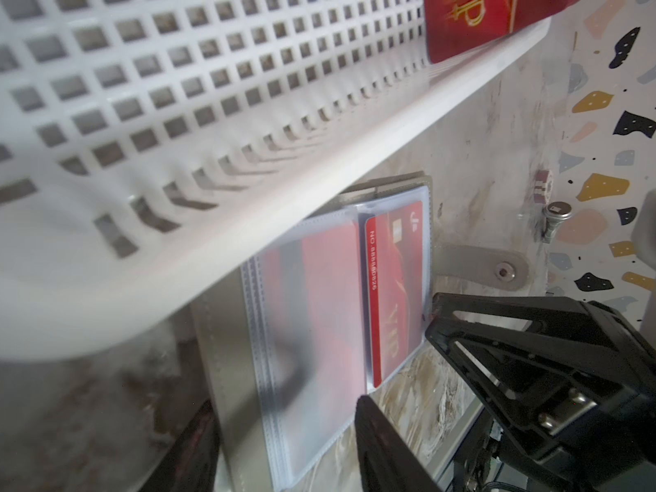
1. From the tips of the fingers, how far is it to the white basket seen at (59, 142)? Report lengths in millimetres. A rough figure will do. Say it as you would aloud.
ninety-seven millimetres
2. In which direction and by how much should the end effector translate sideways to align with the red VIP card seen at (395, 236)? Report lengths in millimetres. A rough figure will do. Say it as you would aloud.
right: fifty-five millimetres
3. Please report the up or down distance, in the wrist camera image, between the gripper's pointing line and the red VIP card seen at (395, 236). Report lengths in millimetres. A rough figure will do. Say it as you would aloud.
up: thirty-two millimetres
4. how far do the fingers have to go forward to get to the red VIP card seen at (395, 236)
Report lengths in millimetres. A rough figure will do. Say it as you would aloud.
sixty-eight millimetres
